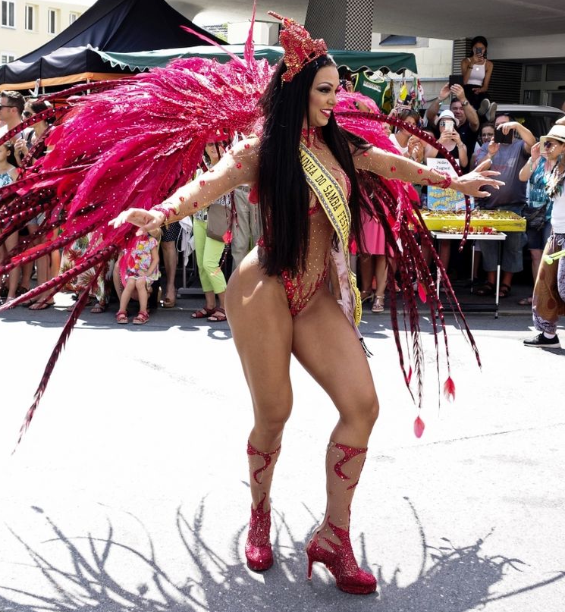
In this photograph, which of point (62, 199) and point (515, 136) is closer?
point (62, 199)

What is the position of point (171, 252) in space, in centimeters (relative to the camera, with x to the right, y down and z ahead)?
(-113, -54, 991)

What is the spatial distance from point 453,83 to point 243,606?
10132 mm

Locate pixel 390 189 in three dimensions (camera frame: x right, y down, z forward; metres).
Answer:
(0.44, -0.47, 4.02)

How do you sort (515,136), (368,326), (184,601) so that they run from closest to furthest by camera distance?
1. (184,601)
2. (368,326)
3. (515,136)

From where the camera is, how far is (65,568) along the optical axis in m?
3.55

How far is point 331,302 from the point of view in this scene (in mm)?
3554

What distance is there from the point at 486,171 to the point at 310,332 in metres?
1.07

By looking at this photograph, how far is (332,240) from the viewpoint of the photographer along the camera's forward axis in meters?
3.57

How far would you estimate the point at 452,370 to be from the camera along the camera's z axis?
23.6 feet

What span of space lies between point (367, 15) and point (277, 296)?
36.8 feet

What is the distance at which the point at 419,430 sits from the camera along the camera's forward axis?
3.93m

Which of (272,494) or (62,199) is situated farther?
(272,494)

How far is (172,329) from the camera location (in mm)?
8634

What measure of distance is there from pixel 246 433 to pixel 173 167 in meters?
2.13

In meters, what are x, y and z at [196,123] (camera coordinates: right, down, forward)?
(-0.32, -0.68, 3.67)

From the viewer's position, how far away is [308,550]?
3.52m

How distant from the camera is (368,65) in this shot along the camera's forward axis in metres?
11.3

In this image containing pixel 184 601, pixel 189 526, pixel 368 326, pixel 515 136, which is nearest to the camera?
pixel 184 601

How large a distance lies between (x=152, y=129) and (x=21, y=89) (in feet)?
33.4

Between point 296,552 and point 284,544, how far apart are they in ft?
0.29

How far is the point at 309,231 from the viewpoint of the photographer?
11.4 ft

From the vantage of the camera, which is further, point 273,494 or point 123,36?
point 123,36
